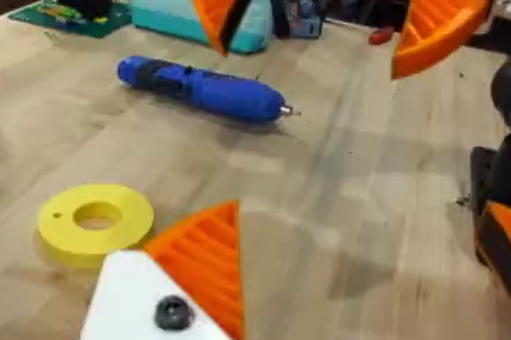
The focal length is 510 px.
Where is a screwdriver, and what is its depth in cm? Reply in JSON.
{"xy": [239, 99], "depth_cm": 57.0}
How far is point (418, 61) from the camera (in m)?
0.257
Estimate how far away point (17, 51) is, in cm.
69.7
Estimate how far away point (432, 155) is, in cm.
57.4
